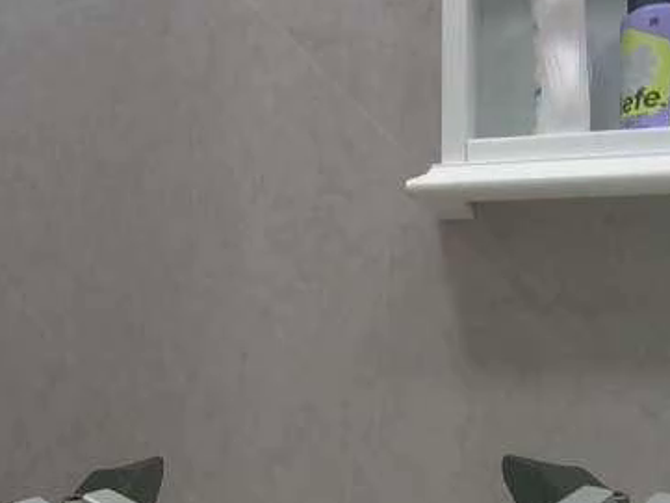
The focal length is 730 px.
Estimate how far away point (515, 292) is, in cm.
58.3
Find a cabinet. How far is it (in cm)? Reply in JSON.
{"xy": [628, 175], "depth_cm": 45.2}
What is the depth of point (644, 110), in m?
0.494
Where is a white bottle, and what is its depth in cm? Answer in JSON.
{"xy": [557, 39], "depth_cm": 50.8}
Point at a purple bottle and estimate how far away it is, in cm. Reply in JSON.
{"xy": [654, 47], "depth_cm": 49.2}
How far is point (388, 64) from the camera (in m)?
0.624
